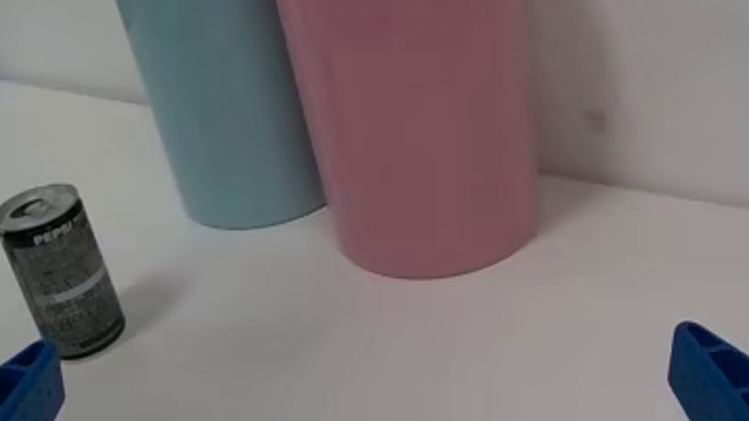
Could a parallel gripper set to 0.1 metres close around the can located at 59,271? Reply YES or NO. YES.
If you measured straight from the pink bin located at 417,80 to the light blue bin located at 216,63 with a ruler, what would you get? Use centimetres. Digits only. 16.8
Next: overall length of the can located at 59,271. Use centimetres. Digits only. 11.3
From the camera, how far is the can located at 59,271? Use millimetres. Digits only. 498
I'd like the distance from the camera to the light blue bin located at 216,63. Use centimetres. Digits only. 57.9
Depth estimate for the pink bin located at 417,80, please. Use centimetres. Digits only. 47.9
